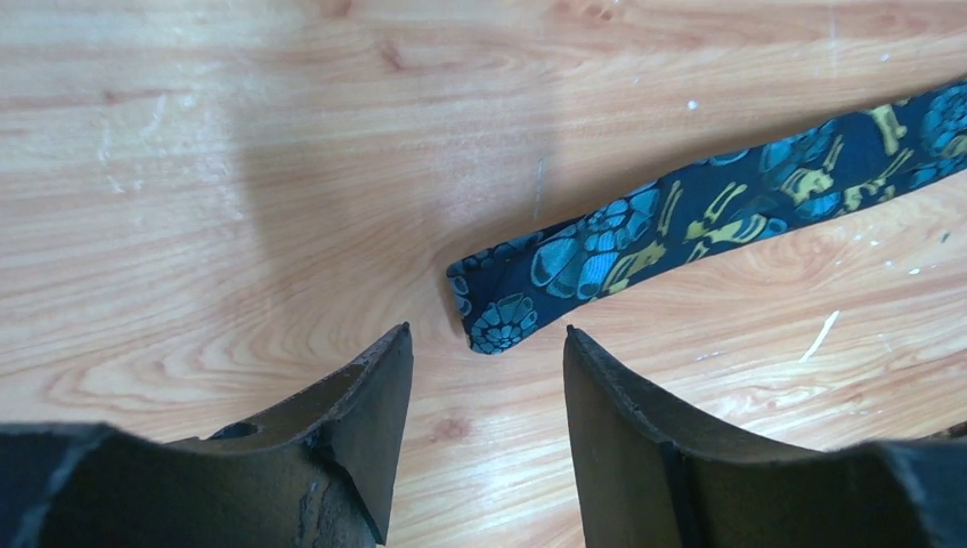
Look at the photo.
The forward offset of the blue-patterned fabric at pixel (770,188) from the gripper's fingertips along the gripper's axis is 8.1 centimeters.
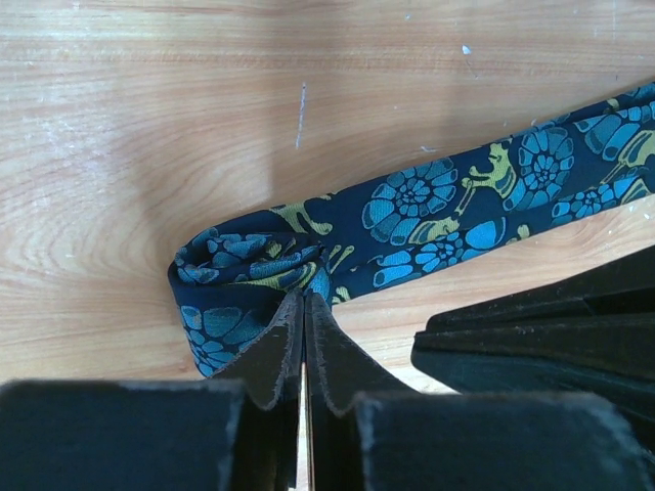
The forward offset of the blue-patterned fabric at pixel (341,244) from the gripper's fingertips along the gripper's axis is 2.8 centimeters.
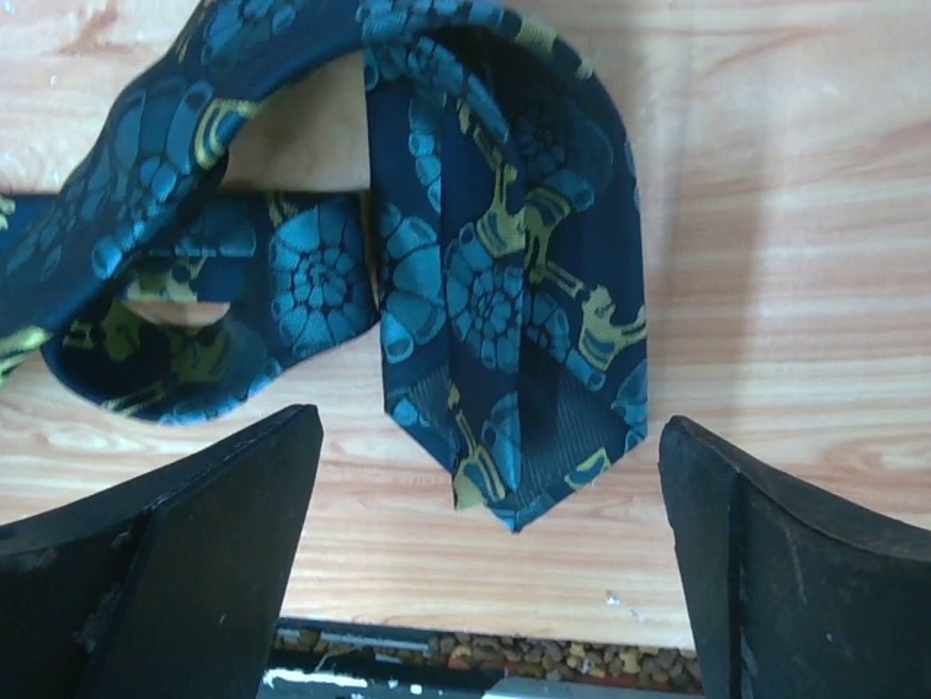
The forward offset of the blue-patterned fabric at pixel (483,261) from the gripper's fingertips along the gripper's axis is 3.3 centimeters.
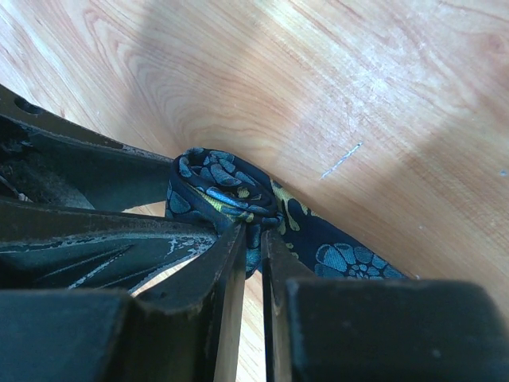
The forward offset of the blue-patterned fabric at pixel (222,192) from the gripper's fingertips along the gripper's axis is 0.7 centimeters.
